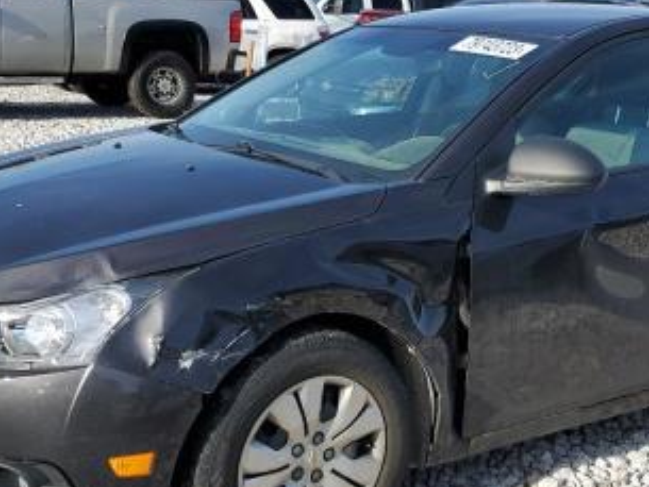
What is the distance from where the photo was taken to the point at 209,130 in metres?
4.39

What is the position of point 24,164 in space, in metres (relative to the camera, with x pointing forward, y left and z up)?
(4.12, 1.05, 0.27)

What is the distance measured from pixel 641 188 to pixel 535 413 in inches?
34.6

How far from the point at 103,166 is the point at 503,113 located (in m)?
1.35

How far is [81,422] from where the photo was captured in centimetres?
299

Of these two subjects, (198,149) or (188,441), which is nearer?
(188,441)

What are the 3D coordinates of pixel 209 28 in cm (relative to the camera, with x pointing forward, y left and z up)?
(1433, 139, 261)

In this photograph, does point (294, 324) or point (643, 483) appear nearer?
point (294, 324)

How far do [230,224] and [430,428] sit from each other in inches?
36.6

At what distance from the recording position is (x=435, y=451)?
3618 millimetres

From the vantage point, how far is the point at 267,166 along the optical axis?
3.79m

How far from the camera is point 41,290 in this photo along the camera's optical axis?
120 inches

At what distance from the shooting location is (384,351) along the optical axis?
137 inches

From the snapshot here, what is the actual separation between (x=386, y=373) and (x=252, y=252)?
0.56m

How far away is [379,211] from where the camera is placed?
344 centimetres

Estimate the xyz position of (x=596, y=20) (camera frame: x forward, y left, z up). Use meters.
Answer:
(4.25, -1.00, 0.82)

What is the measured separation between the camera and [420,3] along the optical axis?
22.1 metres

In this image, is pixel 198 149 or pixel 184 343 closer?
pixel 184 343

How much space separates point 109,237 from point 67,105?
1248cm

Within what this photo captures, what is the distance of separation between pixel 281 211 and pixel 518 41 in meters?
1.29

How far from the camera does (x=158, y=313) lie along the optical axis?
304 centimetres
